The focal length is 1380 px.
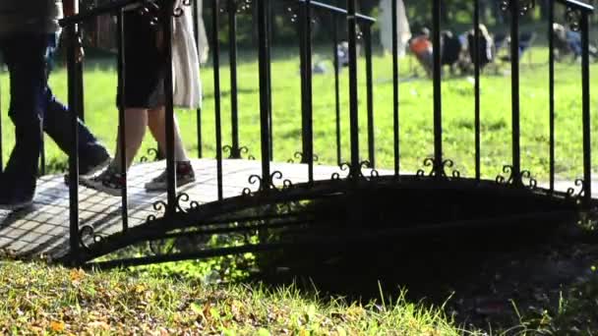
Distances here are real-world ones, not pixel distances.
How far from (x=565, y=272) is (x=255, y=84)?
63.6ft

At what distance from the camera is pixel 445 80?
26609mm

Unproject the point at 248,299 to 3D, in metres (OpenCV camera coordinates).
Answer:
(-0.20, 0.51, 5.38)

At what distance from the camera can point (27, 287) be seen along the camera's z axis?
5371 millimetres

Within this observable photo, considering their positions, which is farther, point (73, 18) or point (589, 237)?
point (589, 237)

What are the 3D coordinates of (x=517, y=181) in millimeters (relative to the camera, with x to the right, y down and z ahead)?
(1144, 69, 7203)

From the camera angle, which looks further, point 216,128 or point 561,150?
point 561,150

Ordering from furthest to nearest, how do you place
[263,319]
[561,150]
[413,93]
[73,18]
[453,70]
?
[453,70]
[413,93]
[561,150]
[73,18]
[263,319]

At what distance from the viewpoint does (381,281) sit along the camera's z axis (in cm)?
756

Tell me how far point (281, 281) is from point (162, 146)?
1.00 meters

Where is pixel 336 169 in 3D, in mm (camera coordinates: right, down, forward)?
(207, 8, 7547)

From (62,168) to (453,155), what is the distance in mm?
3303

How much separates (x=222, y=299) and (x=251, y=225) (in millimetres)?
2181

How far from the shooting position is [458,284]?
7211mm

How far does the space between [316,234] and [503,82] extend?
17311 millimetres

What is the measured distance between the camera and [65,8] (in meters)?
6.83

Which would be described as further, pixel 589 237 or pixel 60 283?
pixel 589 237

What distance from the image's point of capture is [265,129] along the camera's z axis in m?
6.48

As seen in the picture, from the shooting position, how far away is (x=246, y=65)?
3203 cm

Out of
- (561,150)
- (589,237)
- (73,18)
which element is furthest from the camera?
(561,150)

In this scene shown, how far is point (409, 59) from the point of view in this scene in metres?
32.6

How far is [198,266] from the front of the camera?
8.26 meters

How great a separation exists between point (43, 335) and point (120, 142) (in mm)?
1868
